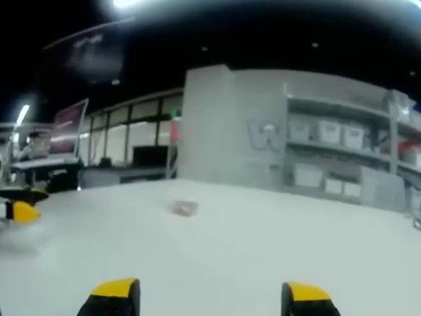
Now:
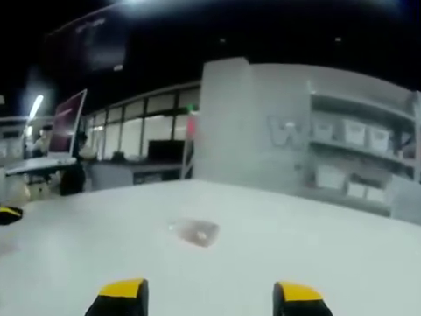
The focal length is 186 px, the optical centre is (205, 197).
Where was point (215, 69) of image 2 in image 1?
[197, 76]
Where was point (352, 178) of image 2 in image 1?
[329, 175]
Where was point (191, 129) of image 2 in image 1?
[174, 135]
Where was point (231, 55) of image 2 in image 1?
[213, 63]
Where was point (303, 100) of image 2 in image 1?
[280, 103]
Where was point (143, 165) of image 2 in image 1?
[129, 169]
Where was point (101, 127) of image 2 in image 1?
[86, 134]
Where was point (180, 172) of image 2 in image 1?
[165, 175]
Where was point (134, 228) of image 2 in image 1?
[133, 208]
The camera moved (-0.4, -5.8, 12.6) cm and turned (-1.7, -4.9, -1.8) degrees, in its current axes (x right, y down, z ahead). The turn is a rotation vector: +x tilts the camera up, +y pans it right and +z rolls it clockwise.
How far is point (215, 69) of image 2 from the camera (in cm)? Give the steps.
In image 1: (197, 76)
Lens distortion: too large to triangulate
Depth by eye ≈ 259.7 cm
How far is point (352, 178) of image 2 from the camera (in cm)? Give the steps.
In image 1: (329, 175)
Lens distortion: too large to triangulate
Depth by eye ≈ 204.8 cm
